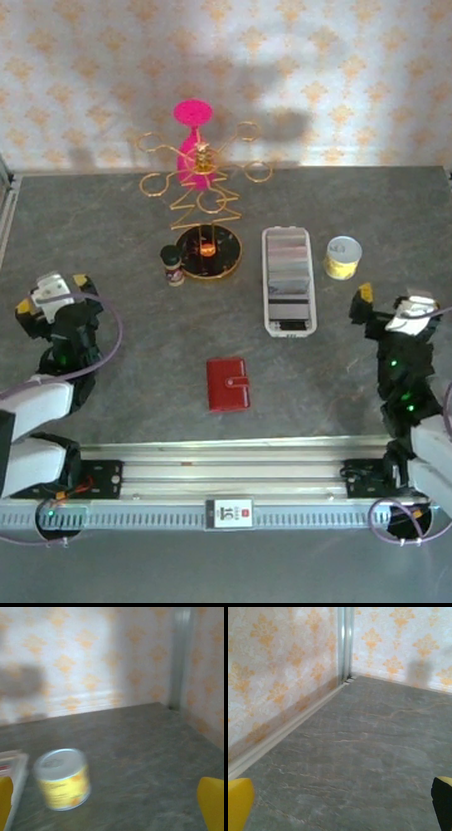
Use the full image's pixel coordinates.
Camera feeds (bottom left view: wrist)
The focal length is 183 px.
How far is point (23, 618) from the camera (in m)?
0.464
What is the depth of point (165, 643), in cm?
55.1
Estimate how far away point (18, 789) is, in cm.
27.5
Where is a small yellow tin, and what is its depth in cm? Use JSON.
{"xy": [62, 778], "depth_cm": 25.2}
